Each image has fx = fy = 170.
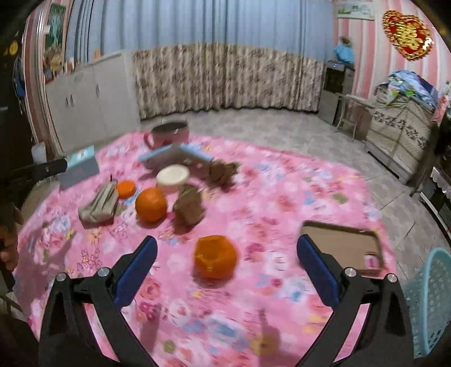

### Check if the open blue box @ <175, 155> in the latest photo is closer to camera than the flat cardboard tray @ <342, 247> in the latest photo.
no

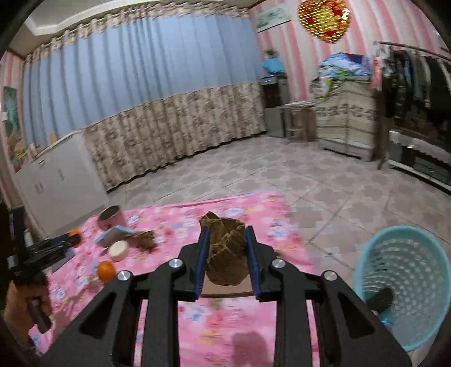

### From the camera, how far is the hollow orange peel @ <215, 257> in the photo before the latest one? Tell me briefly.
15.9 cm.

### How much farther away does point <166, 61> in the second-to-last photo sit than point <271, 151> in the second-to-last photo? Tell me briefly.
Around 123.8 cm, I think.

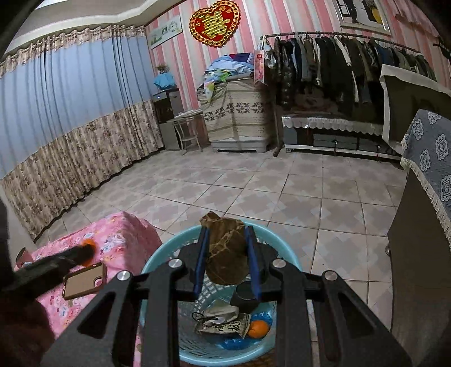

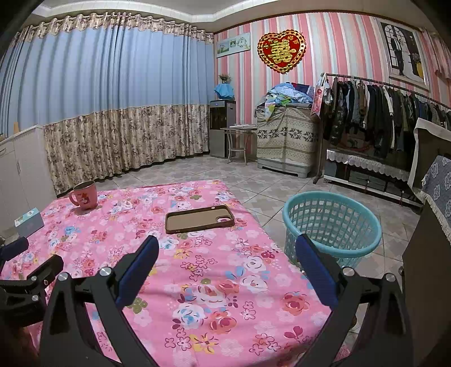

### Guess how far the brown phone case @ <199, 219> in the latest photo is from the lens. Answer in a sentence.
The depth is 37.6 cm.

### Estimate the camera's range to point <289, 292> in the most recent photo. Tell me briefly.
19.3 cm from the camera.

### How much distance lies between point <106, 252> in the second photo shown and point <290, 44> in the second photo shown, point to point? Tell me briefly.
Looks like 309.0 cm.

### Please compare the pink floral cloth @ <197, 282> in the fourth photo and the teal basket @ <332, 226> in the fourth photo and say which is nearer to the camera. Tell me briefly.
Looks like the pink floral cloth.

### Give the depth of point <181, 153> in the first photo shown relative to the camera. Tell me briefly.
Roughly 30.9 cm.

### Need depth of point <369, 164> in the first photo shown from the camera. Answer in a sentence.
It's 134.5 cm away.

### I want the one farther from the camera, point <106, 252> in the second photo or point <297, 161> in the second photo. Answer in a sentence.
Point <297, 161> in the second photo lies farther out.

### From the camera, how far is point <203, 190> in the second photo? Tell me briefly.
Somewhere near 156.1 cm.

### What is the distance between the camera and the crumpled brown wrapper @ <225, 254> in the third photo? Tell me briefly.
About 10.0 cm from the camera.

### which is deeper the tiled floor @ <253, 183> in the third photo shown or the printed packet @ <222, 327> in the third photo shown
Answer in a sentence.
The tiled floor, it's more distant.

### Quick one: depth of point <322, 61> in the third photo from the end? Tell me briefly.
Roughly 164.6 cm from the viewpoint.

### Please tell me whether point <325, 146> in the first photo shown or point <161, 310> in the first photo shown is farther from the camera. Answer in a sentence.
That would be point <325, 146> in the first photo shown.

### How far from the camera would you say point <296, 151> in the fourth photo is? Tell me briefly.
About 196.6 cm.

